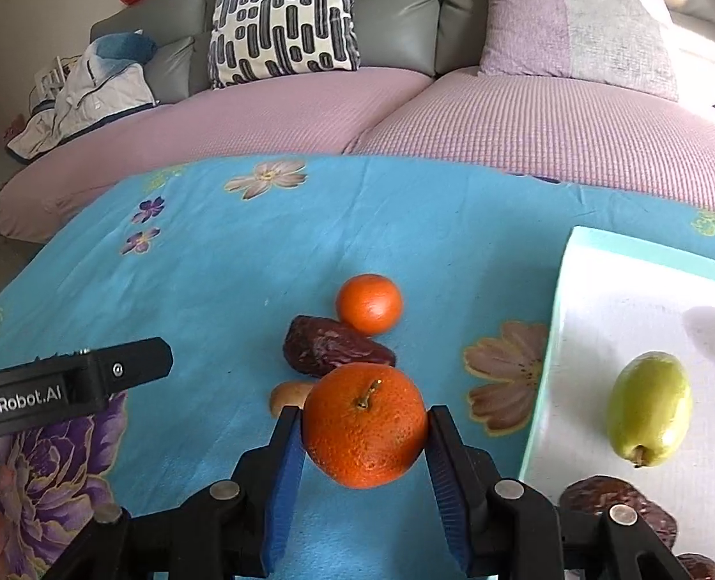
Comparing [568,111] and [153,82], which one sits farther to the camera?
[153,82]

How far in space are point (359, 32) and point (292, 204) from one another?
0.699 metres

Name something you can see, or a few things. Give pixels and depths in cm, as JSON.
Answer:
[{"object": "small tan fruit", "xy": [290, 395], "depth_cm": 16.7}, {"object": "orange tangerine", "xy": [367, 423], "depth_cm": 9.9}, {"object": "white tray", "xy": [568, 325], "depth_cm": 18.9}, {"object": "dark date", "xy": [328, 353], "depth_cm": 18.1}]

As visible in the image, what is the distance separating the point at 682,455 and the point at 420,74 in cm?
90.8

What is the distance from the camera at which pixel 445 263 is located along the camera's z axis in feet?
0.807

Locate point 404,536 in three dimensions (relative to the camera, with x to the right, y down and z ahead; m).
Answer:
(0.018, 0.096, 0.130)

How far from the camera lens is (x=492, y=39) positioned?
1.907 feet

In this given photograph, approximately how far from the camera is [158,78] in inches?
41.87

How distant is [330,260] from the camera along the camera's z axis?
0.267 metres

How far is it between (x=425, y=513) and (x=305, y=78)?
0.803 meters

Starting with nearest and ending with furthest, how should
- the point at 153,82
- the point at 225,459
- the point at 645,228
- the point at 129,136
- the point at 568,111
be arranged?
the point at 225,459, the point at 645,228, the point at 568,111, the point at 129,136, the point at 153,82

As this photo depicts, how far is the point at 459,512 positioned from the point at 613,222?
0.266 m

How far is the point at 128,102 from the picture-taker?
3.472ft

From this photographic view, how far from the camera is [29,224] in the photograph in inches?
32.93

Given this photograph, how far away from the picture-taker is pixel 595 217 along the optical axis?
10.06 inches

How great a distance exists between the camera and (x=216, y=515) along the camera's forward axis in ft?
0.214

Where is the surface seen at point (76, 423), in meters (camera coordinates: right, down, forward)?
(-0.175, 0.079, 0.187)

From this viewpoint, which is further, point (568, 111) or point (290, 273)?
point (568, 111)
